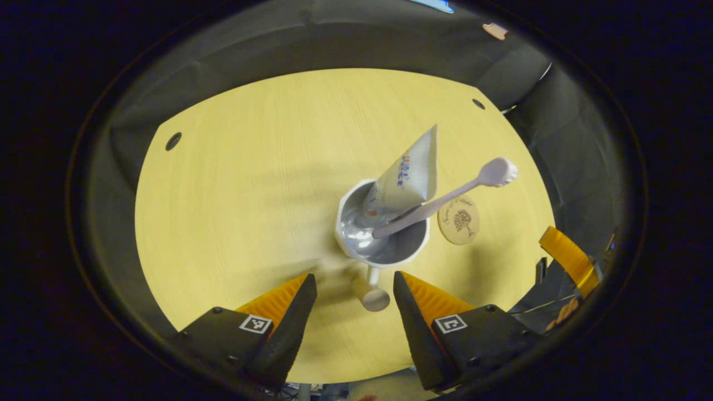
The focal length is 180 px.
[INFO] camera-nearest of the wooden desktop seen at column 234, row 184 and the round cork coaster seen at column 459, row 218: The wooden desktop
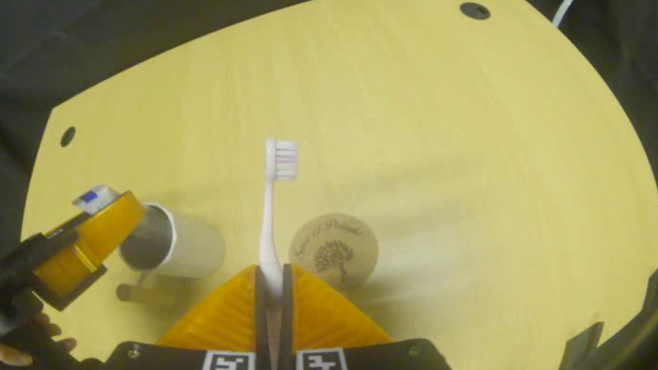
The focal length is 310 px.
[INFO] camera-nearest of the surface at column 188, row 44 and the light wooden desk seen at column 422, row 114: The light wooden desk seen at column 422, row 114
